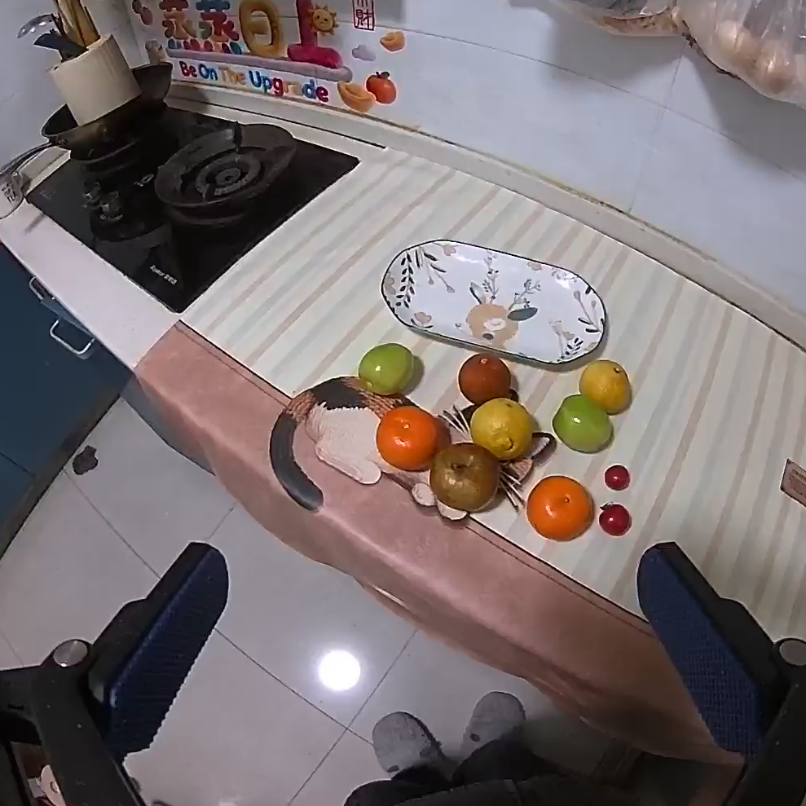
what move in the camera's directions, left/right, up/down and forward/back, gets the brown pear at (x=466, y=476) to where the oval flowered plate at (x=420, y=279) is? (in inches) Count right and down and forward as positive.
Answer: (-1.8, -8.9, 7.0)
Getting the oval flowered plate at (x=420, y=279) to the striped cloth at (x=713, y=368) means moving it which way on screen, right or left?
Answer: right
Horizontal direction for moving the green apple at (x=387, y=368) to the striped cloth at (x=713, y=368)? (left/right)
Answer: right
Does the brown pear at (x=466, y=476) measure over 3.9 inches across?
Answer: no
